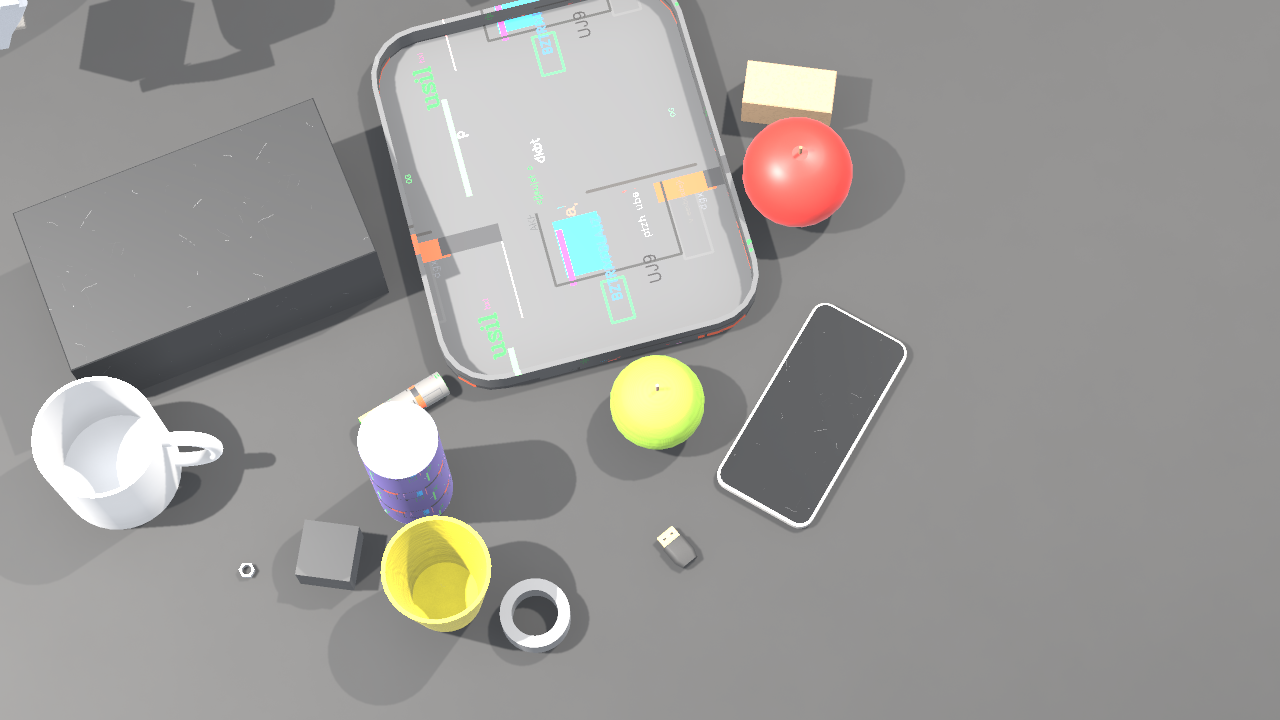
Q1. What's the camera depth reading for the phone at (811, 415)?
1) 5.9 feet 2) 3.5 feet 3) 10.0 feet
A1. 1

Q2. The block at (329, 555) is how far from the camera?
1) 5.8 feet 2) 3.0 feet
A2. 1

Q3. Estimate depth: the cup at (437, 572).
1) 5.8 feet 2) 12.1 feet
A3. 1

Q4. Quick one: depth of the surface at (632, 54)?
1) 22.6 feet 2) 6.2 feet 3) 11.9 feet
A4. 2

